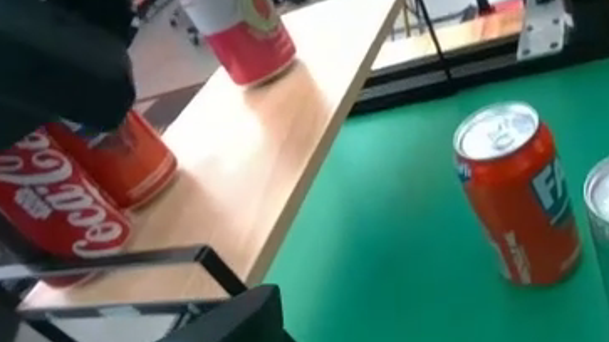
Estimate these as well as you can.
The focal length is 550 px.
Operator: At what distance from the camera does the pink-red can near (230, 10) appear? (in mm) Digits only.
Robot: 459
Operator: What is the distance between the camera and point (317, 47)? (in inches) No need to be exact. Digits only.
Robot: 20
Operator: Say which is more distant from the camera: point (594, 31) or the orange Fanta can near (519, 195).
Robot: point (594, 31)
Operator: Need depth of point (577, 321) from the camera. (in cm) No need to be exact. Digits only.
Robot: 33
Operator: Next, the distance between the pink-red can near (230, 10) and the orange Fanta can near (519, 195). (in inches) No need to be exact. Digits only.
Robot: 11
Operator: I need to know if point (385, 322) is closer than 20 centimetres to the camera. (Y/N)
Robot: N
